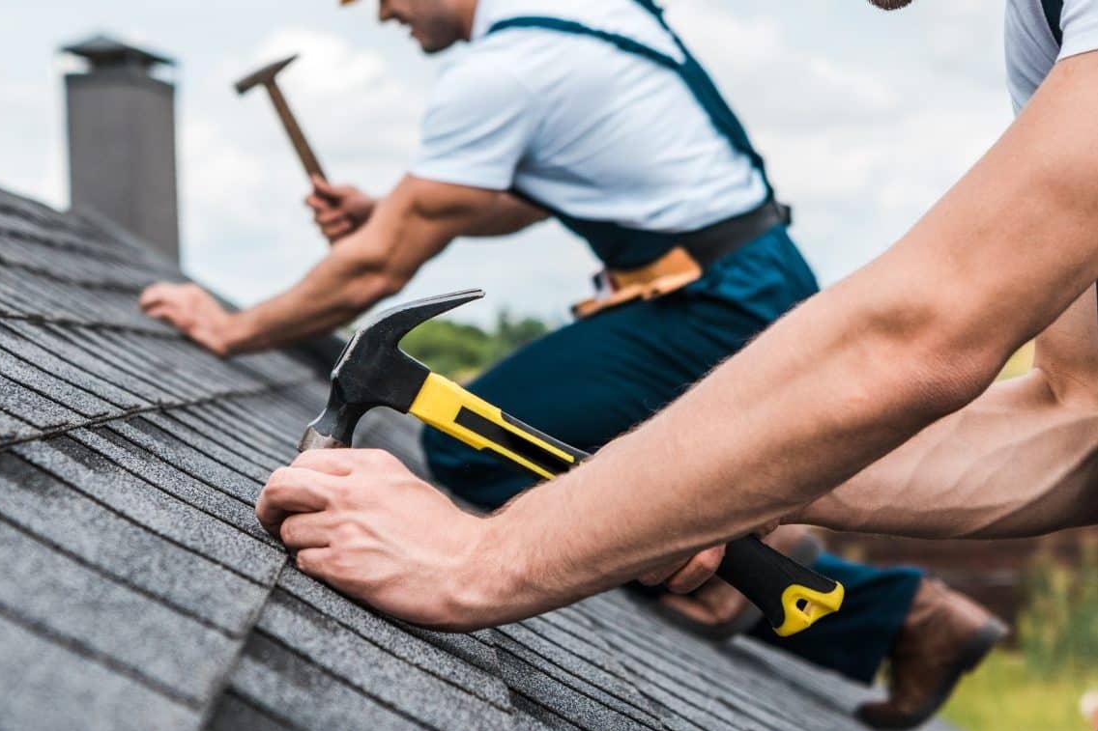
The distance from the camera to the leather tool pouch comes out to 2.4 meters.
